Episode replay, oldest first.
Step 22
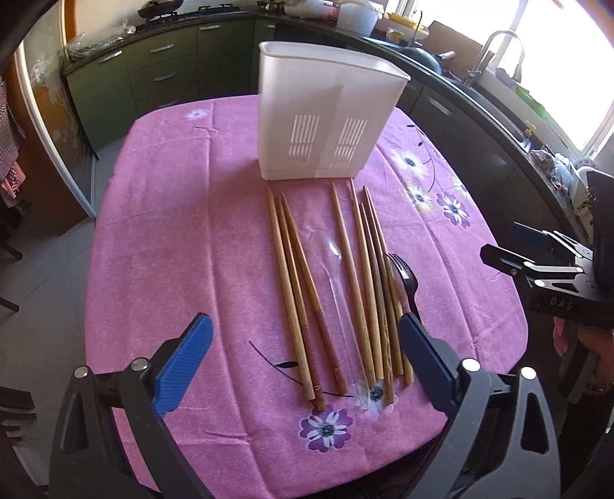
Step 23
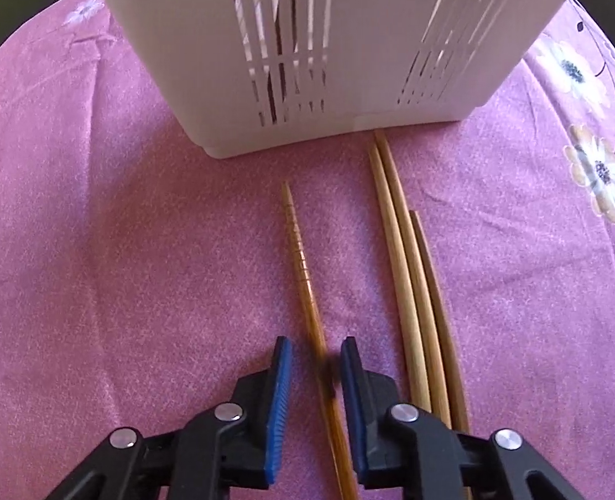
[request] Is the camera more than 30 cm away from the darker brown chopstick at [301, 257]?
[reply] No.
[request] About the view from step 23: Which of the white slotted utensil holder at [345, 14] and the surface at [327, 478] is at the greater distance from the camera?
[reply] The surface at [327, 478].
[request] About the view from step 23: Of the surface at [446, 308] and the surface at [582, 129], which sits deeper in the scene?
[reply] The surface at [582, 129].
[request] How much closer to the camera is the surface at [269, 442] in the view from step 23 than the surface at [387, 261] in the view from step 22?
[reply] 17.6 cm.
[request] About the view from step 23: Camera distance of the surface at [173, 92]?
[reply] About 9.1 cm.
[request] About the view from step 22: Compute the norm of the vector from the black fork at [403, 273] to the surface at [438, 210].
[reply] About 14.5 cm.
